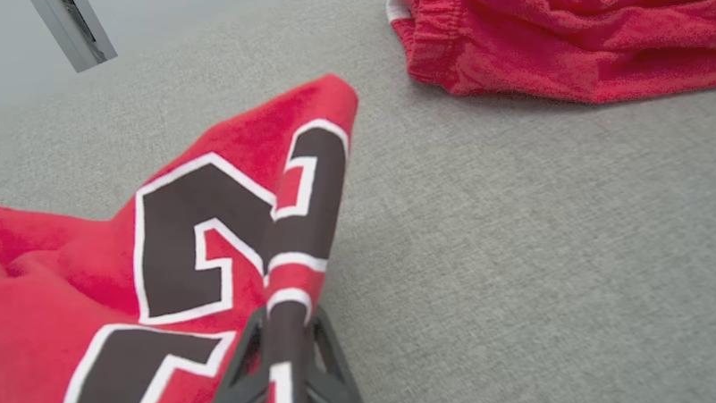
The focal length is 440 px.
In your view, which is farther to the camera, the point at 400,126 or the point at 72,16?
the point at 72,16

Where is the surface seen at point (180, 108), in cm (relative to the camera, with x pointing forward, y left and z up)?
(25.9, 10.5, 5.5)

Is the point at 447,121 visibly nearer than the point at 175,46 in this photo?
Yes

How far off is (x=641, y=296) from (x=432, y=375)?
0.068m

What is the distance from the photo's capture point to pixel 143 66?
0.332 meters

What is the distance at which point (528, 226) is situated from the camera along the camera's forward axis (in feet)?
0.548

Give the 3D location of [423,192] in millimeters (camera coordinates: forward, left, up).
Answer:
(183, -25, 3)

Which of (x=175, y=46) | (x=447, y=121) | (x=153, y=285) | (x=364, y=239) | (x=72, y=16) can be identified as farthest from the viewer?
(x=72, y=16)

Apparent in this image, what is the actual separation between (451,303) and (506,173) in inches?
2.46

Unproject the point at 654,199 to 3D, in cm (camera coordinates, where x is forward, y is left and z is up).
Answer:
(17.0, -10.1, 0.0)

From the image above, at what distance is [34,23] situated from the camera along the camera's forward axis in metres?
0.579

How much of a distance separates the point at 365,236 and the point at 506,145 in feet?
0.236

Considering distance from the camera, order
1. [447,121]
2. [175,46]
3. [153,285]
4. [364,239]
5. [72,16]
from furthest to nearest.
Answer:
[72,16] → [175,46] → [447,121] → [364,239] → [153,285]

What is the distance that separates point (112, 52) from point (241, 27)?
414 millimetres

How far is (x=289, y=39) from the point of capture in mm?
306

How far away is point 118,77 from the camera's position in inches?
12.80

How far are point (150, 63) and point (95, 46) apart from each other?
404 millimetres

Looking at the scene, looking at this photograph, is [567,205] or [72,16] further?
[72,16]

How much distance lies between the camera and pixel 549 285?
0.150m

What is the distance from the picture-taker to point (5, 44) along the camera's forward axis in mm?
574

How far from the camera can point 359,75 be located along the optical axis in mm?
253

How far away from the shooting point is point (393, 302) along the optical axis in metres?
0.150

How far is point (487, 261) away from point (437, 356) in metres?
0.040
